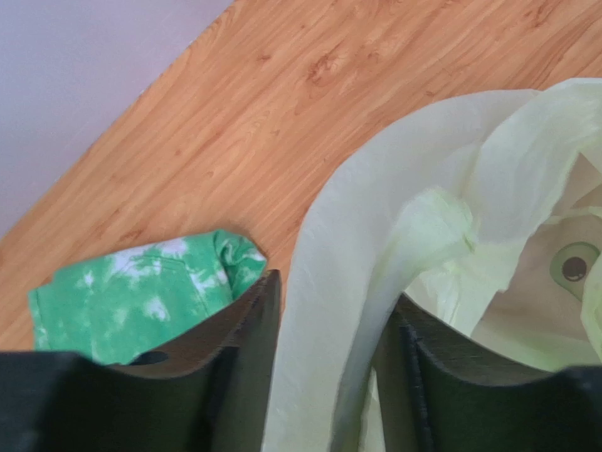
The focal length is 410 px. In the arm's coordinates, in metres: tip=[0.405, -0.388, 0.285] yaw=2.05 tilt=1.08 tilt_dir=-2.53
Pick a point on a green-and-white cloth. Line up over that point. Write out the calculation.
Green-and-white cloth: at (130, 297)
Where the gripper would land: (391, 299)
Error right in the picture ≈ -0.274 m
Error up in the picture ≈ 0.000 m
Picture right, in the arm's axes = (cos(yaw), sin(yaw)) = (cos(2.05), sin(2.05)) = (-0.461, 0.887)
Picture up, in the arm's axes = (-sin(yaw), cos(yaw)) = (-0.887, -0.461)
Move = error right × picture right + error up × picture up = -0.274 × (-0.461, 0.887) + 0.000 × (-0.887, -0.461) = (0.126, -0.243) m
Goal = tip + move = (0.405, -0.388) + (0.126, -0.243) = (0.531, -0.631) m
Length of the move = √(0.126² + (-0.243)²) = 0.274 m
Lined up to begin with (within 0.02 m)? 0.274 ≥ 0.02, so no
